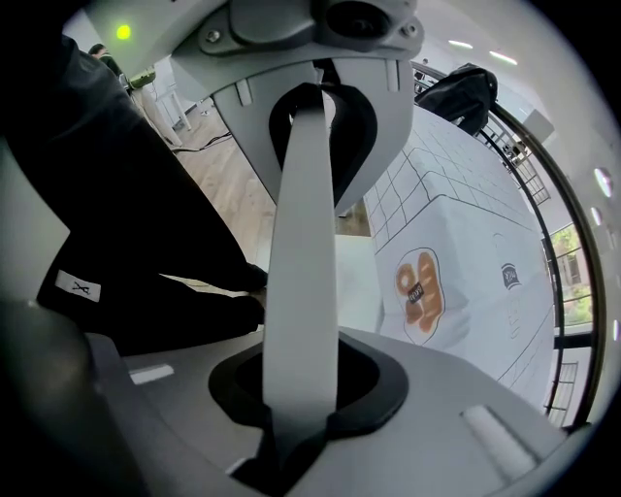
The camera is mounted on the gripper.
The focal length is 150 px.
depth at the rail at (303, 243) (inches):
2.1
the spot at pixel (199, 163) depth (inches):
45.9
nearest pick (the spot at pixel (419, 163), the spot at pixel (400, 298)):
spot at pixel (419, 163)
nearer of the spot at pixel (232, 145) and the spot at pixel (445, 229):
spot at pixel (445, 229)
